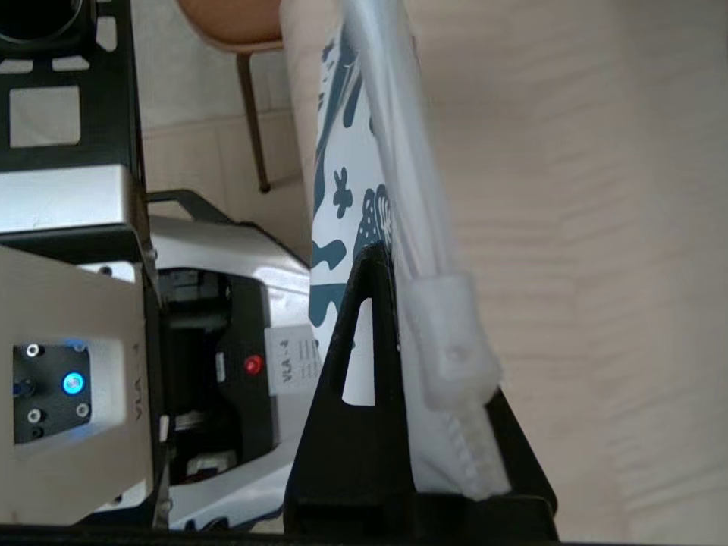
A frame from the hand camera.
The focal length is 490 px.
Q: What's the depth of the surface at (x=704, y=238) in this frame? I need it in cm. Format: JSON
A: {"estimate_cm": 27.2}
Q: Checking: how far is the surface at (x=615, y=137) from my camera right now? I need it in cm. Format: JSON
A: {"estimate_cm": 28.0}
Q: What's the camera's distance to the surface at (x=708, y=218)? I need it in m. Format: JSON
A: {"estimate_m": 0.274}
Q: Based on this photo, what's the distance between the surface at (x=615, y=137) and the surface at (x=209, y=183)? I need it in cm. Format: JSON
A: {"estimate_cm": 95.8}
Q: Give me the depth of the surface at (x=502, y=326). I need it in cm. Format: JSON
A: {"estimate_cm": 25.7}
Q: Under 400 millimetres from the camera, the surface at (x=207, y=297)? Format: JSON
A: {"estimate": false}
